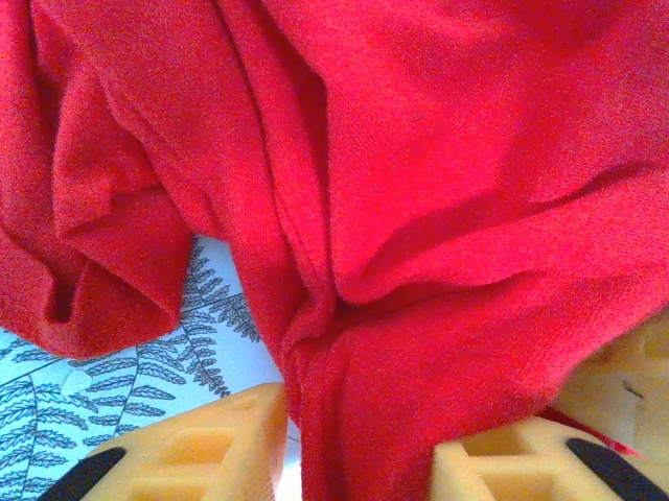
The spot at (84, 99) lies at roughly 9cm from the camera.
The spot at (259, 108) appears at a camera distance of 8cm.
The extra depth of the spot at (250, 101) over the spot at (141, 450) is 2cm.
